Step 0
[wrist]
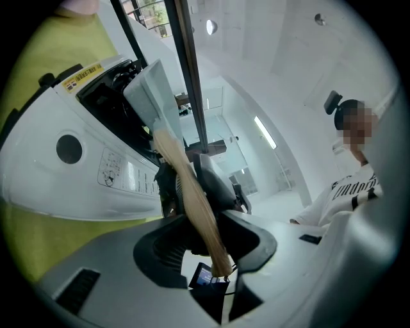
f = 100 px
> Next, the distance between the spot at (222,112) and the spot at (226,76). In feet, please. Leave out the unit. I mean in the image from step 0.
6.5
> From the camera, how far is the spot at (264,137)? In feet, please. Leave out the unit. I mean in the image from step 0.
10.0
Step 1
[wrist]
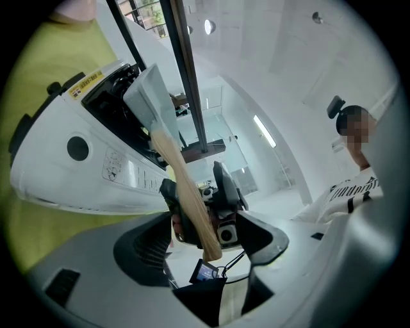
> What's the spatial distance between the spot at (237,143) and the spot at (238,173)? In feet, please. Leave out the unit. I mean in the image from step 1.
3.7
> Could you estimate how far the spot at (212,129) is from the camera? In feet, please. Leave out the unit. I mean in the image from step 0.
12.6
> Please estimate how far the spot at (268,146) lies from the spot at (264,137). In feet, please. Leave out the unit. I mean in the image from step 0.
1.2
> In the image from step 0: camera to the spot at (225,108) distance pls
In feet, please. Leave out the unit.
12.5
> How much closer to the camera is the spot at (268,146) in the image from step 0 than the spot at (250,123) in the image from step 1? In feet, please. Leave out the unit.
2.0
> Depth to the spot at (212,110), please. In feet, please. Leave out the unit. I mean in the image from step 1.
12.6
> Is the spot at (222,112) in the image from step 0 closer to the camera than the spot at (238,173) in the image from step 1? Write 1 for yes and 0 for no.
0
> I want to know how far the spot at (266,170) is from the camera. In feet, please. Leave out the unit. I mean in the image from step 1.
10.0
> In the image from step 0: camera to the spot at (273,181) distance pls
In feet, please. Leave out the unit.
9.5
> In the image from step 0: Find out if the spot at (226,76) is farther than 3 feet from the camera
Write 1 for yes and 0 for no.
1
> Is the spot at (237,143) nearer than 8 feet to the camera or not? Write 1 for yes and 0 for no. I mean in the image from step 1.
0
